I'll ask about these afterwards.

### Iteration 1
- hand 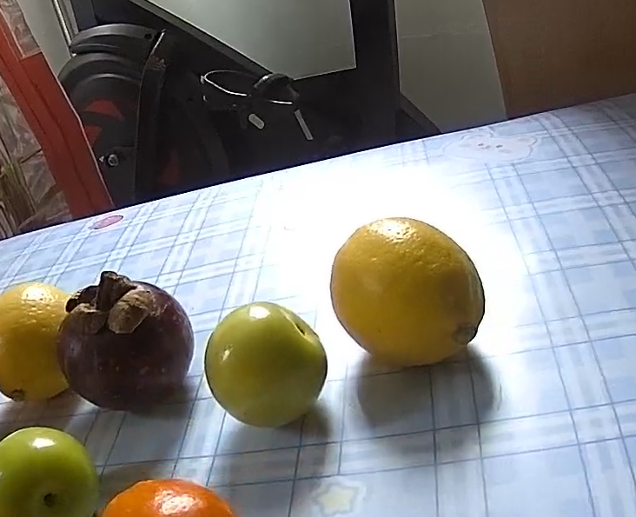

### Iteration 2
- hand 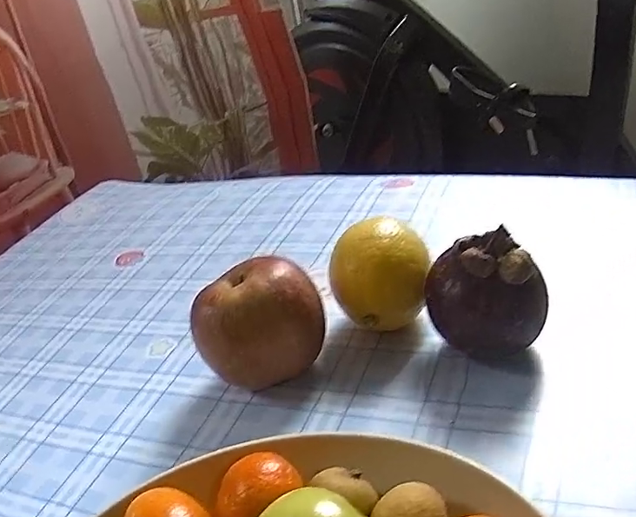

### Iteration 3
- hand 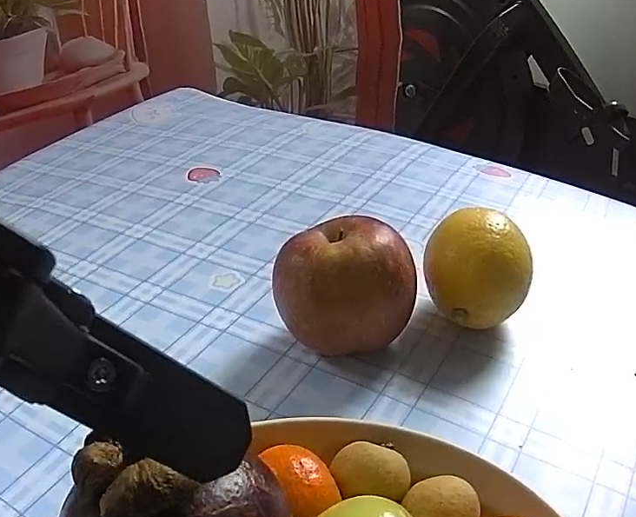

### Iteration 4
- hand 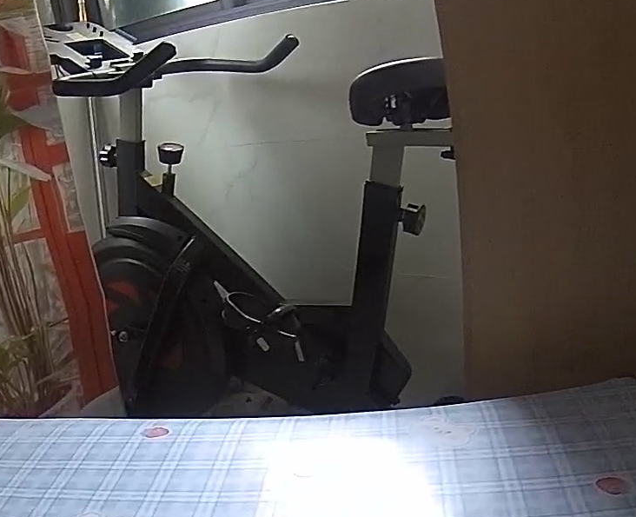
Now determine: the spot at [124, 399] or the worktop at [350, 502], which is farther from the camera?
The spot at [124, 399]

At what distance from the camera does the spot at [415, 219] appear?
Roughly 42.7 inches

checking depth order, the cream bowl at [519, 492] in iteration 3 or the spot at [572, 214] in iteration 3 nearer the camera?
The cream bowl at [519, 492] in iteration 3

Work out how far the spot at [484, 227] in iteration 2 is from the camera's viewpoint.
Roughly 16.9 inches

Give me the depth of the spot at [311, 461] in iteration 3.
Roughly 7.7 inches

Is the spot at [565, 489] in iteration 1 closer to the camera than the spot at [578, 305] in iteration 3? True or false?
True

